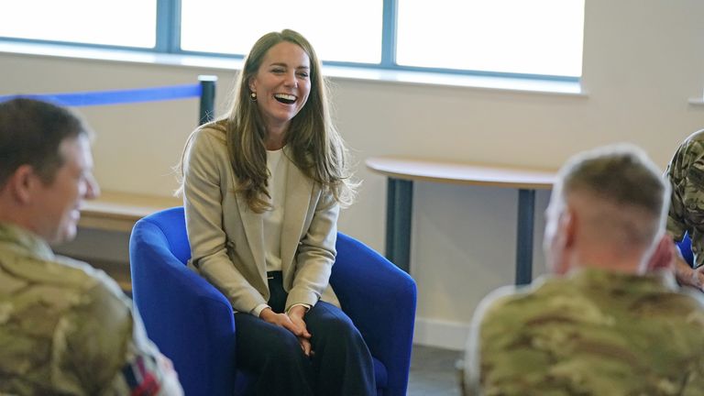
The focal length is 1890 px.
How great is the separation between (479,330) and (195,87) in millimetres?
4805

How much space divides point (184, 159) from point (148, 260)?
0.42 meters

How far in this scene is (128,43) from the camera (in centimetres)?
894

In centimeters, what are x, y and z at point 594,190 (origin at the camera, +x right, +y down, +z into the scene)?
(35, -1, 275)

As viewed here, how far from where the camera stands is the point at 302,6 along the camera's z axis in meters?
8.50

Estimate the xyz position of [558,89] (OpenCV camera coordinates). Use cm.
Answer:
(82, -43, 745)

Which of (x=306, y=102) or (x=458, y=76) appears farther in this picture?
(x=458, y=76)

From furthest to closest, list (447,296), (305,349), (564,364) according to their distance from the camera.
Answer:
(447,296) > (305,349) > (564,364)

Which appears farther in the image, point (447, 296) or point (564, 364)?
point (447, 296)

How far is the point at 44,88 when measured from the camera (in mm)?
8606

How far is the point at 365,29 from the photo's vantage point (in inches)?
327

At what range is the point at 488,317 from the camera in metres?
2.73

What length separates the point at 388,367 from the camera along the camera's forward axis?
5.18m

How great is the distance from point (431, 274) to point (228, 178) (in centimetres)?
282

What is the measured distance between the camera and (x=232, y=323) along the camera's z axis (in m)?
4.74

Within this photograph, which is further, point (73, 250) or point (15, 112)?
point (73, 250)

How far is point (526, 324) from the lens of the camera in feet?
8.79

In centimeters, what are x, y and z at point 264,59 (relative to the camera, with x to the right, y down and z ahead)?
(-25, -39, 529)

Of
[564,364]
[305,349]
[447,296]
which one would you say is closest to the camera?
[564,364]

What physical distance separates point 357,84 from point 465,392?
188 inches

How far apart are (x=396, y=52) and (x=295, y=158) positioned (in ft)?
9.64

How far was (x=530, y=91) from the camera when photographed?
737cm

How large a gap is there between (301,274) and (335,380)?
1.77ft
